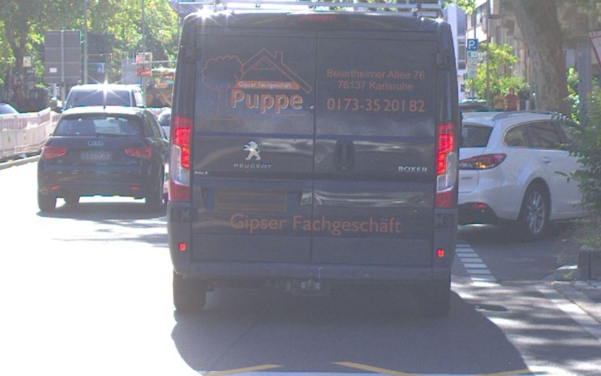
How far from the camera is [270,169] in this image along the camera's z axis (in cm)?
1460

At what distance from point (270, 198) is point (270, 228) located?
0.27 m

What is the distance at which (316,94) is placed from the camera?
14.6 metres

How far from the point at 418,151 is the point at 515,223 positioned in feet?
32.3

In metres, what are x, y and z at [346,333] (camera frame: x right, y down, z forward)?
(0.30, 0.96, 14.48)

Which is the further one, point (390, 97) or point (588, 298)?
point (588, 298)

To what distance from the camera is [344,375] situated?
12.4 meters

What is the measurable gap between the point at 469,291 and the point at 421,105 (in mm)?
3730

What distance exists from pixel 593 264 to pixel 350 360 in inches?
297

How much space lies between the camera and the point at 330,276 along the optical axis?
14.6 meters

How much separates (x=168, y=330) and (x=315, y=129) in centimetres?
166

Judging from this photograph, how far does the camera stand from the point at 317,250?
1471 centimetres

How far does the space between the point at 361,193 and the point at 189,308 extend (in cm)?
160

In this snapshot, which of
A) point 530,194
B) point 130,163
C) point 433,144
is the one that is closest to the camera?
point 433,144

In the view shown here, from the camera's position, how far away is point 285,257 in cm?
1473

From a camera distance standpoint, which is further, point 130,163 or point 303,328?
point 130,163

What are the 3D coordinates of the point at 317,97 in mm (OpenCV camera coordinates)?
(114, -607, 14645)

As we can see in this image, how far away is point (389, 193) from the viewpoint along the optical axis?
14.6 metres

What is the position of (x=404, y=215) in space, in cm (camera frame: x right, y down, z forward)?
(70, 18, 1462)

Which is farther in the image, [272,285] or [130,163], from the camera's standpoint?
[130,163]

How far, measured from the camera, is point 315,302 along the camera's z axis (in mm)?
14597

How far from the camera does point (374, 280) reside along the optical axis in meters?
14.5

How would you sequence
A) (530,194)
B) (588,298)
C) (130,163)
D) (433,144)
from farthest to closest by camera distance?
(130,163) → (530,194) → (588,298) → (433,144)
